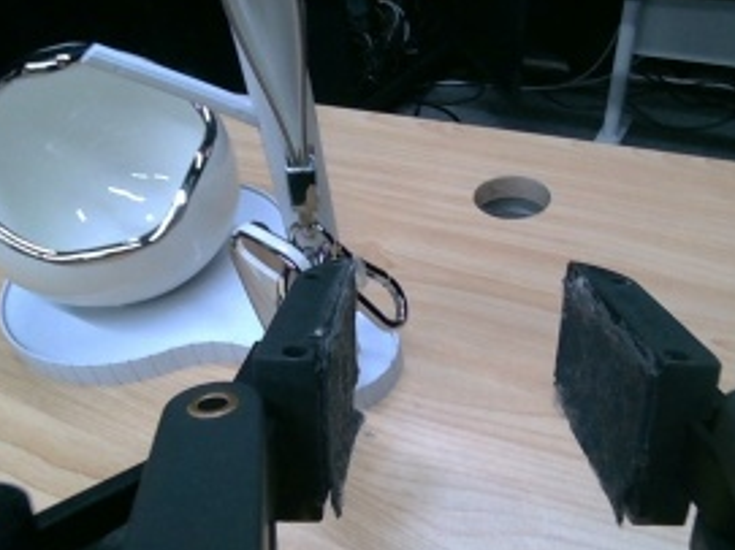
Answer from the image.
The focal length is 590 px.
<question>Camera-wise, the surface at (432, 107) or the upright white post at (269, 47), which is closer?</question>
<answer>upright white post at (269, 47)</answer>
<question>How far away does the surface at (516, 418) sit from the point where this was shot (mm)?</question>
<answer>255</answer>
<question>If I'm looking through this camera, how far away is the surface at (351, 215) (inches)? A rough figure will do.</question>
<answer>15</answer>
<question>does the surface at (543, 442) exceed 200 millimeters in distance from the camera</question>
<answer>yes</answer>
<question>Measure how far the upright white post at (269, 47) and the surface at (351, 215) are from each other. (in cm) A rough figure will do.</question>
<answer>21</answer>
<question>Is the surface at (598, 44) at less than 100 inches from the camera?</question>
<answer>yes</answer>
